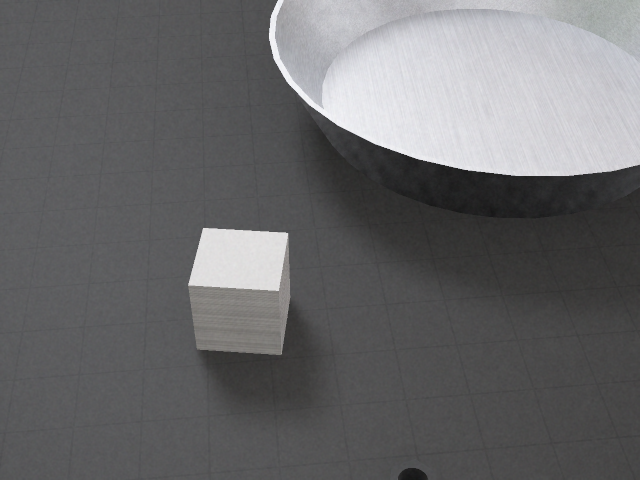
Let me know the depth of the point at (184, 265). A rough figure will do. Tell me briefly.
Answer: The depth is 42cm.
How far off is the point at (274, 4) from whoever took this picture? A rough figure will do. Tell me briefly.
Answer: It's about 59cm away.
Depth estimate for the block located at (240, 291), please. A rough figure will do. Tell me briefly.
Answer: It's roughly 36cm from the lens.
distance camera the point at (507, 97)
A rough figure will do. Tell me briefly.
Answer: Estimated at 51cm.
